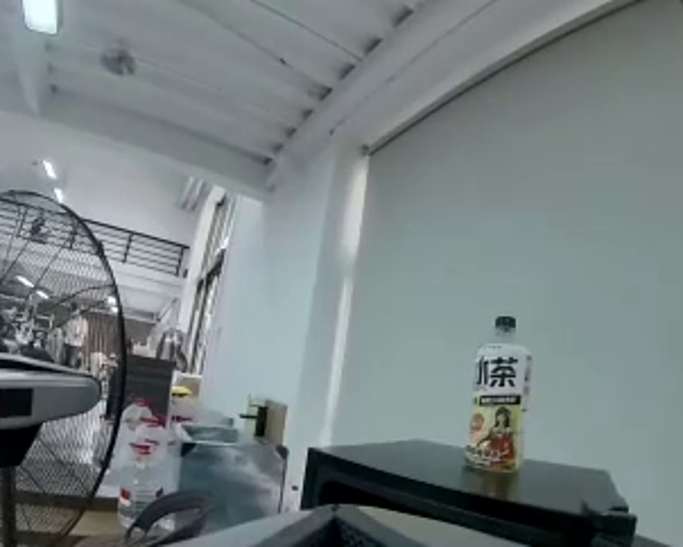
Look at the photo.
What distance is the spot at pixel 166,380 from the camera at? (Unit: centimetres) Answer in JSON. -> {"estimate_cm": 283}
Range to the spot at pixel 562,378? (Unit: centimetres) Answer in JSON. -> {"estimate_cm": 89}
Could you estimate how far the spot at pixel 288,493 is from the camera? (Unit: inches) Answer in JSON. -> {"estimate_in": 59}
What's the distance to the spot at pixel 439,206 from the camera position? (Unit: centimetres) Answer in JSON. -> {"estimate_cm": 159}
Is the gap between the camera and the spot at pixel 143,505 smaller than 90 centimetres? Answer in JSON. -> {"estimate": false}
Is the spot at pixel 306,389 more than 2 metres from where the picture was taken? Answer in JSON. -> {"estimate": false}
